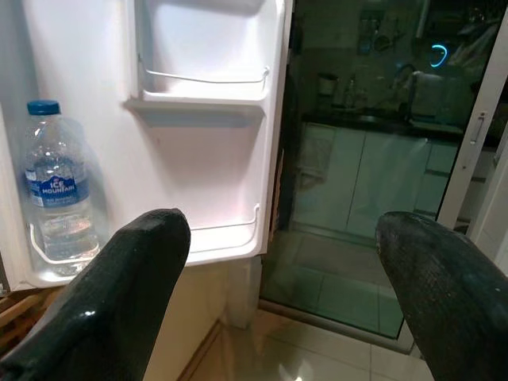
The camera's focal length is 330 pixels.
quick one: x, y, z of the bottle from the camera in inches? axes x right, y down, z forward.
-8.4, -1.0, 13.6

